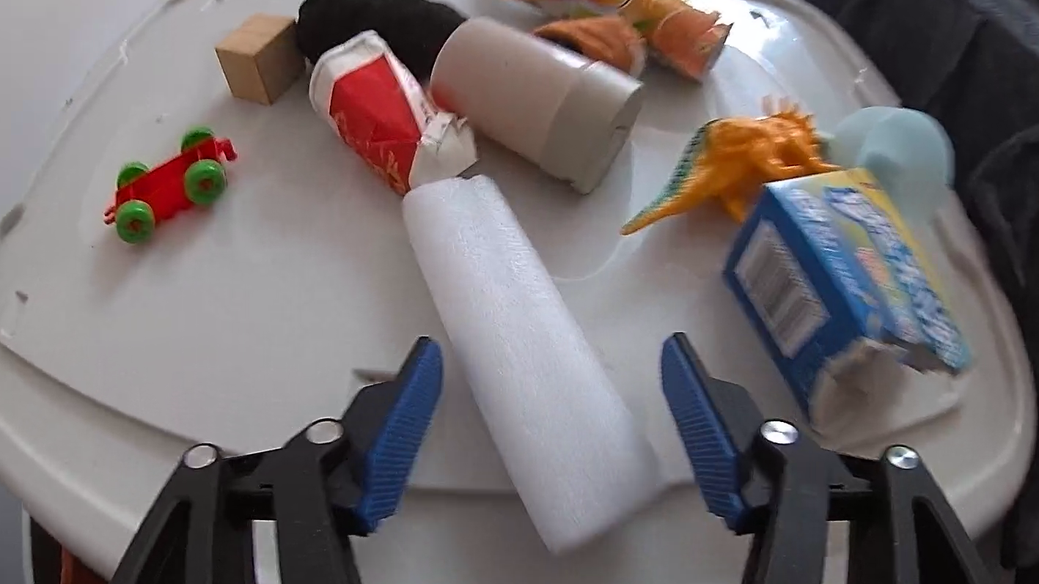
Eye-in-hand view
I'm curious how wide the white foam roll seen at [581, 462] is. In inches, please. 1.3 in
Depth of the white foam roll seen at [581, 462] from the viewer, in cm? 10.1 cm
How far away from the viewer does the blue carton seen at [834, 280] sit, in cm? 10.7 cm
